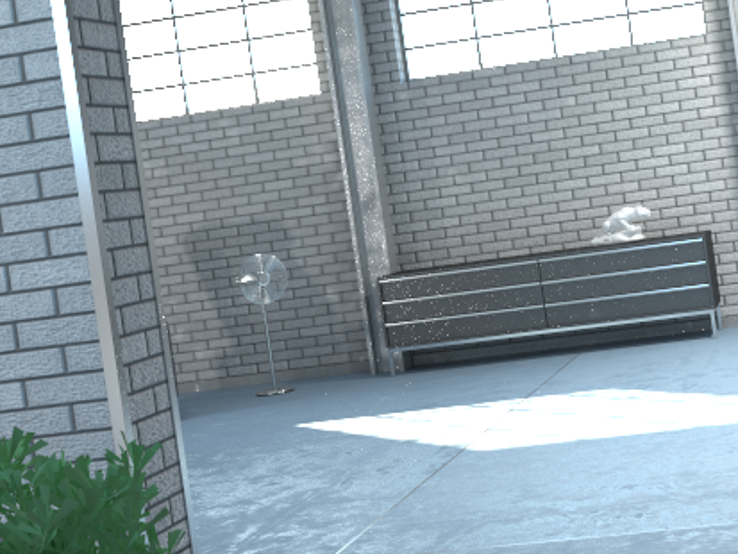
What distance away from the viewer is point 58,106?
3947mm

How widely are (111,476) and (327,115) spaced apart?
10886 mm

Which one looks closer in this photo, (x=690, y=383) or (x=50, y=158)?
(x=50, y=158)

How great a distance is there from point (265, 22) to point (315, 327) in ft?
7.43

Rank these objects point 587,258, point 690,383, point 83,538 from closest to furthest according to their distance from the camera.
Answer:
point 83,538, point 690,383, point 587,258

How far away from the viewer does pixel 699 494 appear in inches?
219

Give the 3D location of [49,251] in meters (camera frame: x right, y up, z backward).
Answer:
(-0.77, 0.07, -3.99)

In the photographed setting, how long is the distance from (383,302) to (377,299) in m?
0.35

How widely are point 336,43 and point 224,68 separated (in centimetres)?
110

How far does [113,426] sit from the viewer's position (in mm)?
3972

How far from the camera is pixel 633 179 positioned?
35.4ft

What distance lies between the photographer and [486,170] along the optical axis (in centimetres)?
1110

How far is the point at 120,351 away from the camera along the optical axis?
399 cm

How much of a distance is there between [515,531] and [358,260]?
578 cm

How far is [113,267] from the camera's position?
401cm

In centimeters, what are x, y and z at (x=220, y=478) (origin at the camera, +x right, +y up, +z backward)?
(-69, -94, -766)

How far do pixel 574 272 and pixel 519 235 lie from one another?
0.74 m

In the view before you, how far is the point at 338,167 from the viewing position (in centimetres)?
1142

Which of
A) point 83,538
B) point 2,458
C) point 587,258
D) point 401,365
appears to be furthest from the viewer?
point 401,365

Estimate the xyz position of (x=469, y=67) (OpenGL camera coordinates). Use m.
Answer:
(0.71, 1.50, -11.28)

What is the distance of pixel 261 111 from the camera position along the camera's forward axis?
37.9 ft

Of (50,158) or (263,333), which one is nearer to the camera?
(50,158)

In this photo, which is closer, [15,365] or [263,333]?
[15,365]
